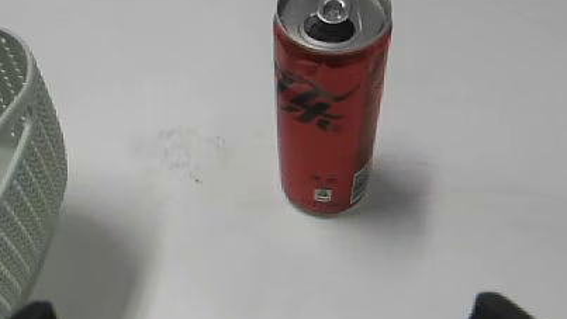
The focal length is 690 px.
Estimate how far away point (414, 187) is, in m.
0.41
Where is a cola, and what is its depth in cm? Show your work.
Position in the image: (329, 92)
Opposite edges: (276, 93), (381, 93)
Span in pixels = 381 - 276 = 105 px
True span ≈ 4.9 cm
Distance from the camera = focal length · true span / span in pixels = 690 · 4.9 / 105 = 32.2 cm
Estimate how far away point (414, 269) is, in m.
0.38
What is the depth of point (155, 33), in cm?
47.5
